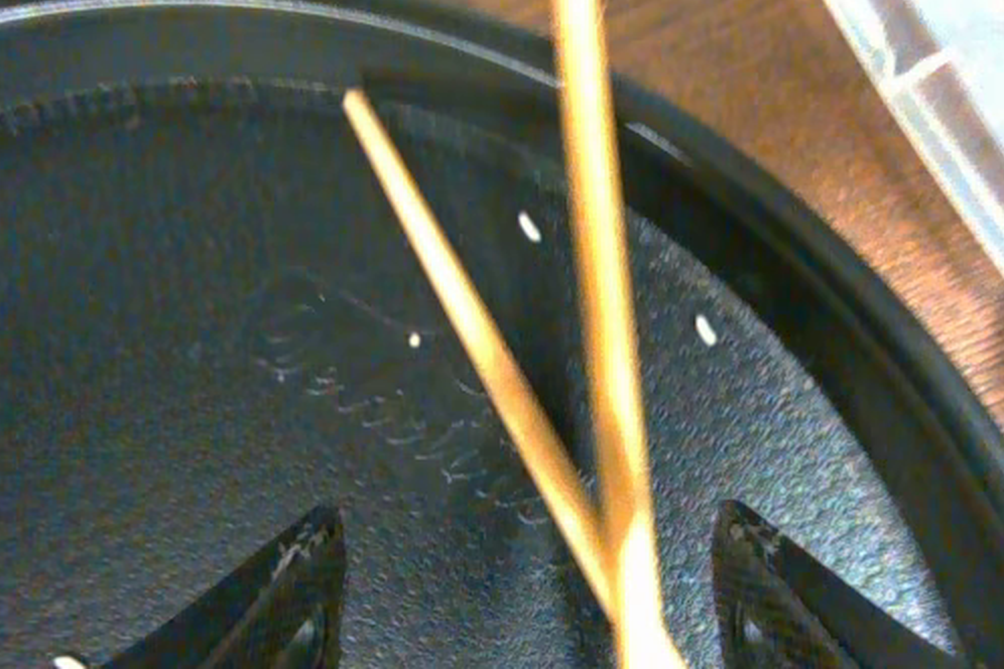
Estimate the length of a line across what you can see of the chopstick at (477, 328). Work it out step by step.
Physical size ~ 11.6 cm
Opposite edges: (354, 91), (608, 579)
Apparent size = sqrt((608 - 354)**2 + (579 - 91)**2) = 550 px
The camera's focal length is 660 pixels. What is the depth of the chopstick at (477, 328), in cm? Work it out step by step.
Distance from the camera = focal length * physical size / apparent size = 660 * 11.6 / 550 = 13.9 cm
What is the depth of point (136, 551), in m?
0.133
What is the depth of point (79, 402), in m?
0.139
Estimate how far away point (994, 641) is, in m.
0.120
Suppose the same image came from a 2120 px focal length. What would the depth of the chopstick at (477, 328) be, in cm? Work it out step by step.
Distance from the camera = focal length * physical size / apparent size = 2120 * 11.6 / 550 = 44.7 cm
